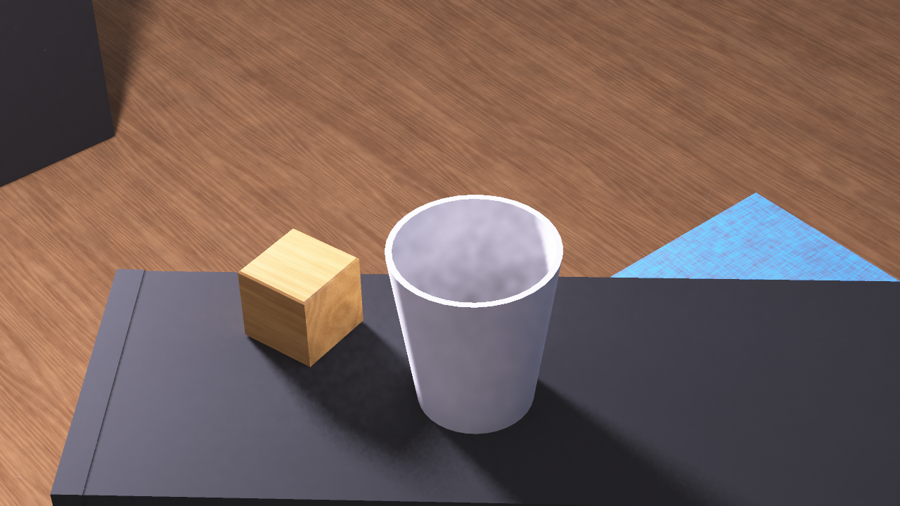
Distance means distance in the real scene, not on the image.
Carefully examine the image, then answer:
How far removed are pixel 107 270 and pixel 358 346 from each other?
1937mm

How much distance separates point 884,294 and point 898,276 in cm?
186.6

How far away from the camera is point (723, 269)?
1671 millimetres

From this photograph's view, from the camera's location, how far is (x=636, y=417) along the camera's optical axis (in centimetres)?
82.5

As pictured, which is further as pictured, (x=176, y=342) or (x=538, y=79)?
(x=538, y=79)

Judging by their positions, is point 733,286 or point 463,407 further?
point 733,286

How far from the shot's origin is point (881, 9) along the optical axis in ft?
10.780

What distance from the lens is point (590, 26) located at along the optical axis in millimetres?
3260

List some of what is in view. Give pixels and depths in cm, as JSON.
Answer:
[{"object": "cup", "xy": [479, 341], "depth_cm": 77.1}]

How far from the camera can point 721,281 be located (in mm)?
899

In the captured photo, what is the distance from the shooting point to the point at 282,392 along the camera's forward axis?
33.16 inches

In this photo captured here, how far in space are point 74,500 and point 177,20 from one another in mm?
2586

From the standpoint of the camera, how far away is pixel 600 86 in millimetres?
3107

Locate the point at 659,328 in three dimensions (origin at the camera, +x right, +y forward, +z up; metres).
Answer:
(0.102, 0.872, -0.037)

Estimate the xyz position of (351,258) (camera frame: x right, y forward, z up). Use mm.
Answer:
(-47, 854, -3)

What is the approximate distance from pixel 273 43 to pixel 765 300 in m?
2.429

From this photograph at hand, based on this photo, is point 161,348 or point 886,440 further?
point 161,348

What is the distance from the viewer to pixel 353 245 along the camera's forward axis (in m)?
2.779
